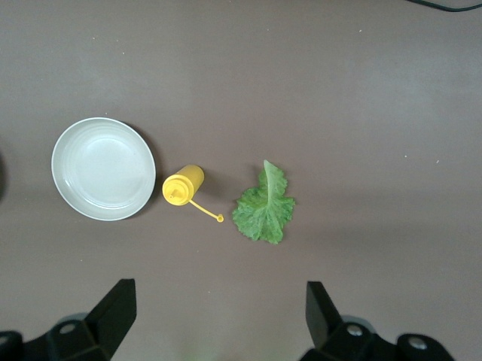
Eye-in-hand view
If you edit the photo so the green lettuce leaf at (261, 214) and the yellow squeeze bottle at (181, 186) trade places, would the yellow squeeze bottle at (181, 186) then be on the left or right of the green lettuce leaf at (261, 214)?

right

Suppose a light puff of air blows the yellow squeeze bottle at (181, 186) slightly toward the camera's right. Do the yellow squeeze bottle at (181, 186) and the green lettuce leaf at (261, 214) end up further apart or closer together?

closer together

